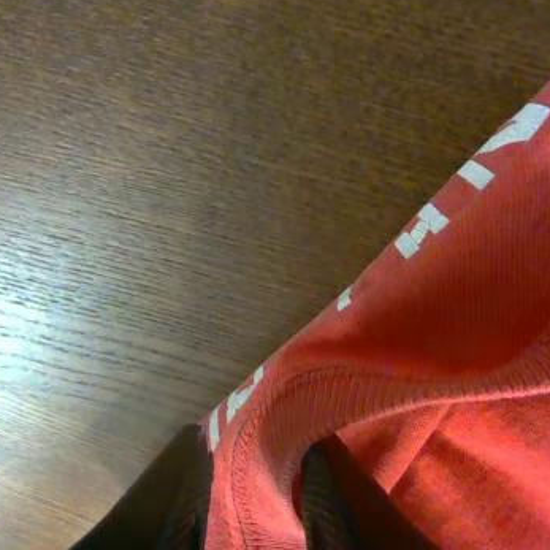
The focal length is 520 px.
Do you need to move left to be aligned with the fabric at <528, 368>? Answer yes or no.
No

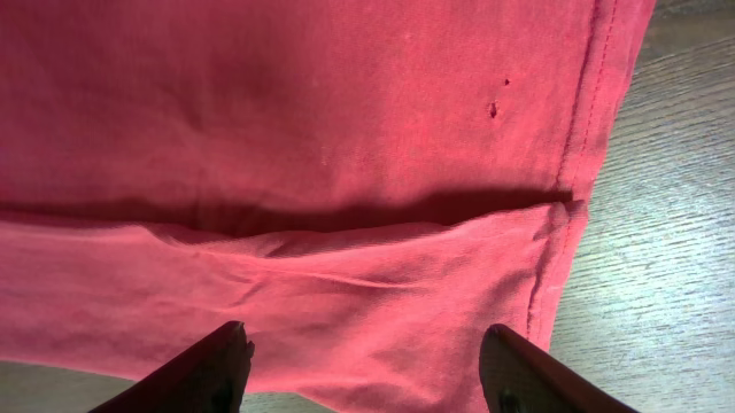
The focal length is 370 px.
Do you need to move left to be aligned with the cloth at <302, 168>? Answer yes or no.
Yes

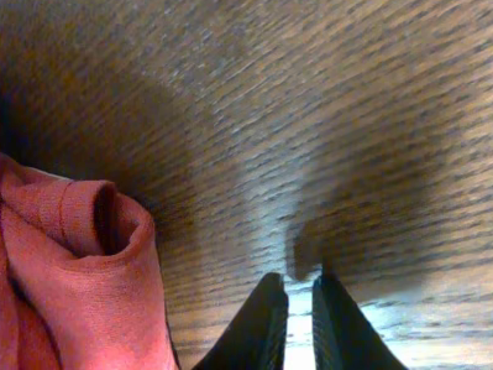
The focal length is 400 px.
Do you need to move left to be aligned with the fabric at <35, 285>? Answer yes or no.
Yes

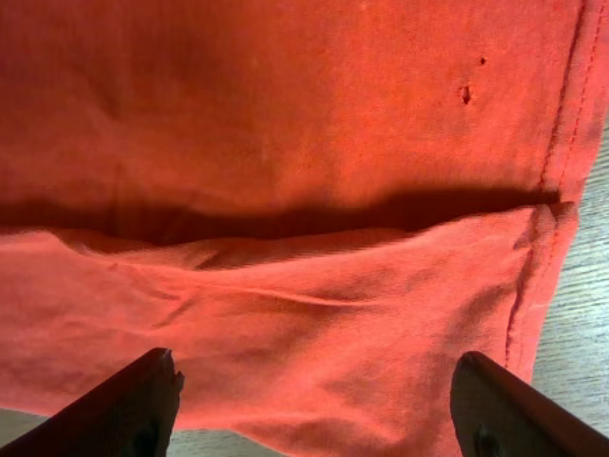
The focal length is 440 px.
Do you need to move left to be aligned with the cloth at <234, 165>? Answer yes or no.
Yes

